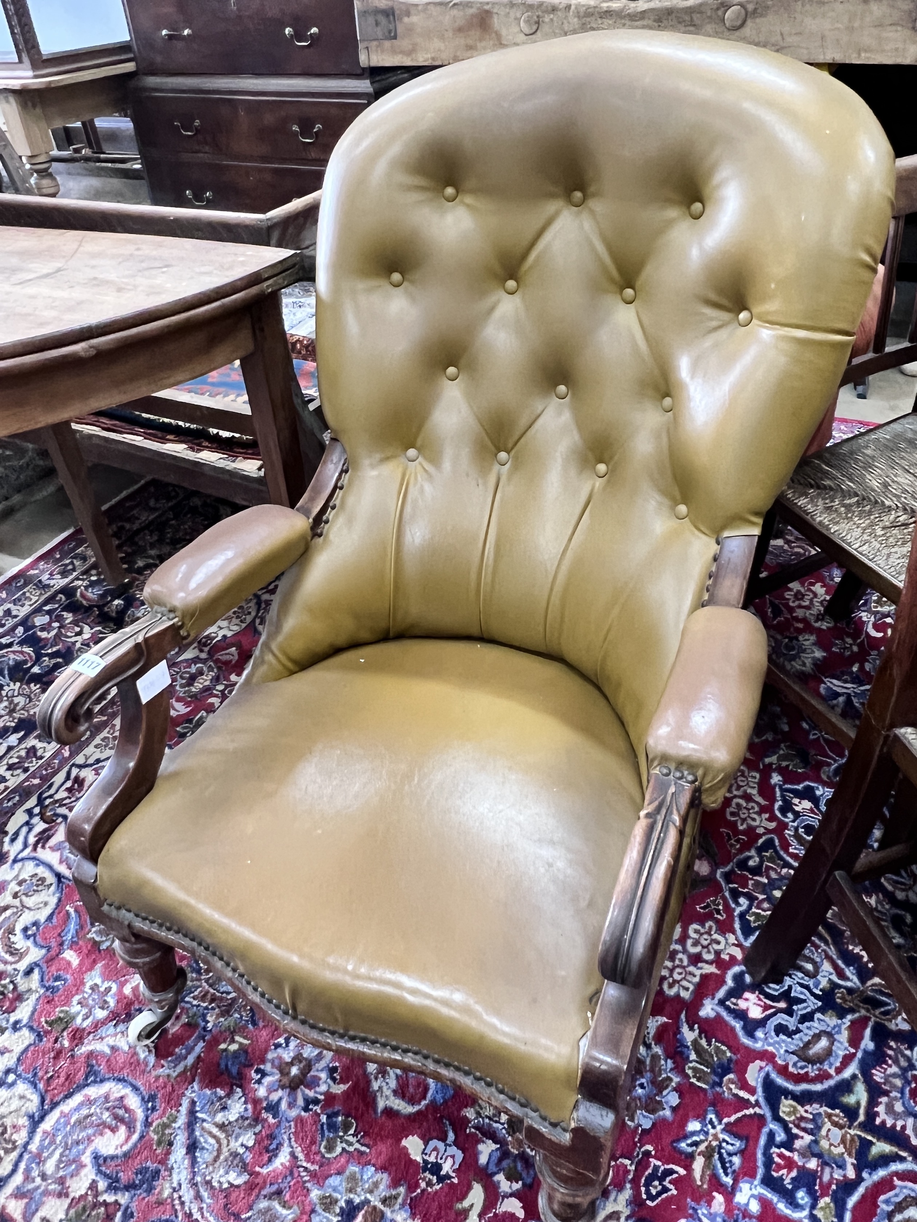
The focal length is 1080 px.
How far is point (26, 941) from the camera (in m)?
1.45
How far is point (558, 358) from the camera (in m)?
1.22
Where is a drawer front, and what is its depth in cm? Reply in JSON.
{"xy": [241, 126], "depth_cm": 260.5}
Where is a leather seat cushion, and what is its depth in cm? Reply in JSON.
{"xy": [404, 852], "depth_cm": 107.2}
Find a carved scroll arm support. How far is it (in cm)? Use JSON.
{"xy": [166, 632], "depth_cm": 111.7}
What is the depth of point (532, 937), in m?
1.00
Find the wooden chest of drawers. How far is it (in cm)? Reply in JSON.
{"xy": [241, 137], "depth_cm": 262.9}
